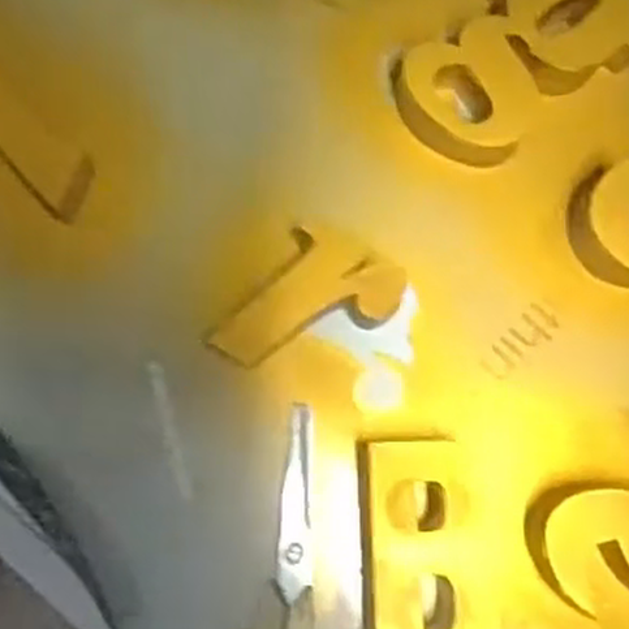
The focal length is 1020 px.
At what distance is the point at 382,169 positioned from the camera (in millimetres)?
550

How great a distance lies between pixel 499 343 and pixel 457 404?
40 mm

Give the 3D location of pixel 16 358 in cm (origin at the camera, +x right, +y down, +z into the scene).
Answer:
(-15.1, 2.2, 52.0)

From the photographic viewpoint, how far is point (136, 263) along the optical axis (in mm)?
540

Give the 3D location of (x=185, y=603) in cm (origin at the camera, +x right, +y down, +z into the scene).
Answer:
(-6.4, 14.3, 51.3)

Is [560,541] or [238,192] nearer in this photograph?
[560,541]

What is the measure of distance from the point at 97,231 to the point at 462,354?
0.205 metres

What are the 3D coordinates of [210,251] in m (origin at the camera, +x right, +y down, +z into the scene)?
(-0.056, -0.034, 0.544)

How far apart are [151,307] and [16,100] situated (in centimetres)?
13.2

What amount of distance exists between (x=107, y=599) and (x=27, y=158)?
0.228 meters

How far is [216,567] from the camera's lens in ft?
1.697

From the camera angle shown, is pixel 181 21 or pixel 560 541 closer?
pixel 560 541

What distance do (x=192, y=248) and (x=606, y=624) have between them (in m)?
0.290

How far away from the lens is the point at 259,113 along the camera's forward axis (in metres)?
0.550

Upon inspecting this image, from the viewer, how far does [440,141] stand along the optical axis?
55.0 cm

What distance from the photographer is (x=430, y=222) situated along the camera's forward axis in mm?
546

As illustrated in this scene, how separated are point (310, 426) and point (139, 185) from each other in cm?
15.7

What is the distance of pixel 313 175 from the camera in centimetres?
54.8

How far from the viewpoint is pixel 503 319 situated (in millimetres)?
543

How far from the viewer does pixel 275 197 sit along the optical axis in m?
0.546
